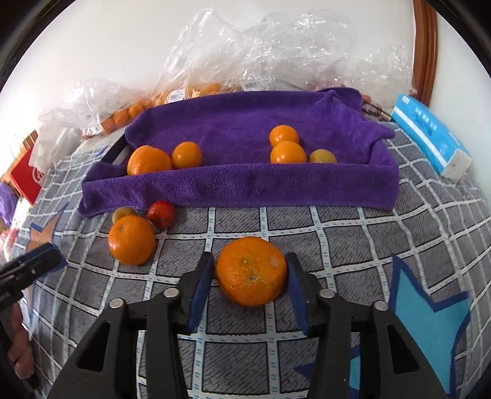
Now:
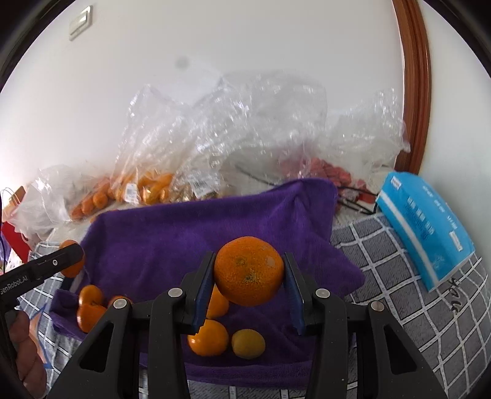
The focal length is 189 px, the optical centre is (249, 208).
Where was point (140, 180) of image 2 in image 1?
[188, 86]
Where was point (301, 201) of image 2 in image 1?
[338, 98]
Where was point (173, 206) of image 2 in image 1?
[230, 95]
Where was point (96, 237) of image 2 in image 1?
[144, 125]
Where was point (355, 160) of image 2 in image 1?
[372, 90]
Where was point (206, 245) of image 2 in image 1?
[264, 120]
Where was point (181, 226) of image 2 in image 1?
[236, 111]
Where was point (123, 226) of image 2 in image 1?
[174, 115]
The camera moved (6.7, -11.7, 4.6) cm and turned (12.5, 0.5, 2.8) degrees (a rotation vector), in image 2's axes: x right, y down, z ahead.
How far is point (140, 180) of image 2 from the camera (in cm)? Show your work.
In image 1: (188, 86)
Lens distortion: too large to triangulate
Depth by eye ~ 30.6 cm
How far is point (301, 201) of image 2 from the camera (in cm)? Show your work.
In image 1: (338, 98)
Lens distortion: too large to triangulate
Depth by eye ~ 23.0 cm
